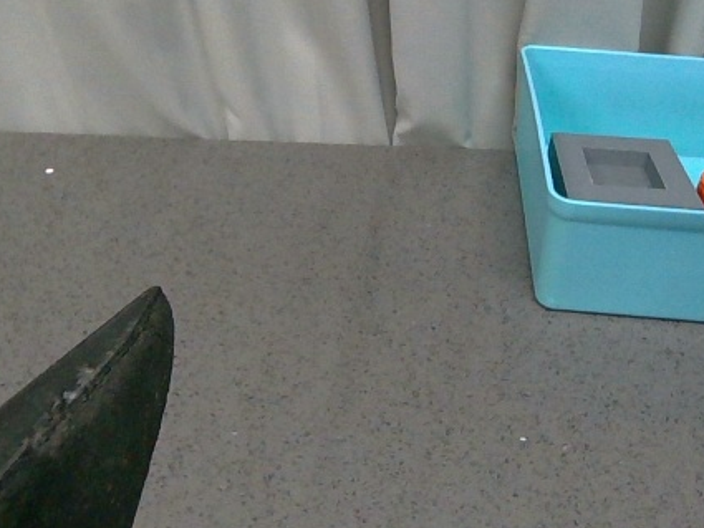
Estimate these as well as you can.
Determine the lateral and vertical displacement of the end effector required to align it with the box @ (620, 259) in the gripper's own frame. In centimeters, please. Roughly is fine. right 15 cm, down 19 cm
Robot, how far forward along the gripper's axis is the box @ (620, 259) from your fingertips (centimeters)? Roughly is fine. 27 cm
